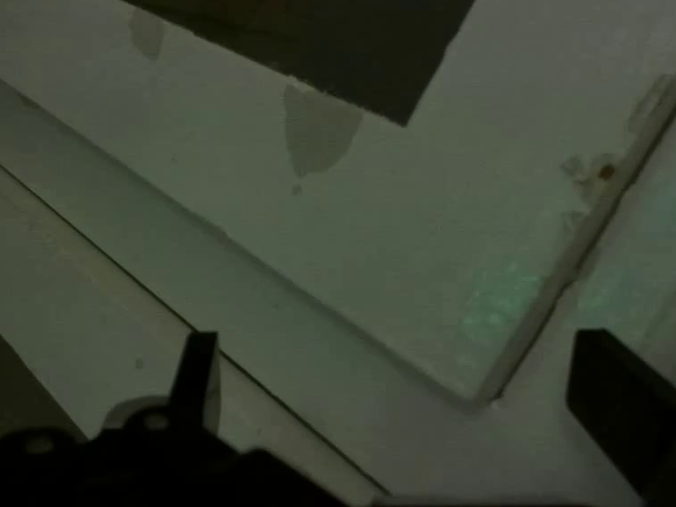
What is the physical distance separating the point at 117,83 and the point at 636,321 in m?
0.215

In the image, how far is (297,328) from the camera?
241mm

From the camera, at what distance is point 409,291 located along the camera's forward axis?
0.651ft

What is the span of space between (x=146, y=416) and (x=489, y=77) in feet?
0.458

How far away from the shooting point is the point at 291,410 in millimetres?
240

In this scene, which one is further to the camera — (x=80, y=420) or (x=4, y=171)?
(x=4, y=171)

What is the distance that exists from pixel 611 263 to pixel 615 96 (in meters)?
0.046

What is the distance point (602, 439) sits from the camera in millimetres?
151

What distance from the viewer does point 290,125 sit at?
0.227 m

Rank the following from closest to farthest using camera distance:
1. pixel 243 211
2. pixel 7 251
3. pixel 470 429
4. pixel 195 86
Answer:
pixel 470 429 → pixel 243 211 → pixel 195 86 → pixel 7 251

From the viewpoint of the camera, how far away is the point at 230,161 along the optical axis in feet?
0.781

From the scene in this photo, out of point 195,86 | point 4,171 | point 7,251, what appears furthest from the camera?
point 4,171

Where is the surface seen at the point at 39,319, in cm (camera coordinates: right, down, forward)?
(-13.6, 3.0, 28.7)

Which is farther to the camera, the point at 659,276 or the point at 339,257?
the point at 339,257

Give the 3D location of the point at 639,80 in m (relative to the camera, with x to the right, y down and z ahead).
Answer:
(0.077, -0.044, 0.178)

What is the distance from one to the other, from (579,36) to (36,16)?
0.252 m

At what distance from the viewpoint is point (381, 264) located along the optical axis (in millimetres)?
204

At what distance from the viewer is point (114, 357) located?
260 mm

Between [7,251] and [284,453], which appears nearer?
[284,453]

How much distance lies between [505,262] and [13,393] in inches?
10.37

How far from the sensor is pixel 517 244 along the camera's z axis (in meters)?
0.185

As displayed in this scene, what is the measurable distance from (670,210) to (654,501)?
11.6cm

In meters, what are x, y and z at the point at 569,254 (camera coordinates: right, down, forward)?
(0.062, 0.000, 0.184)
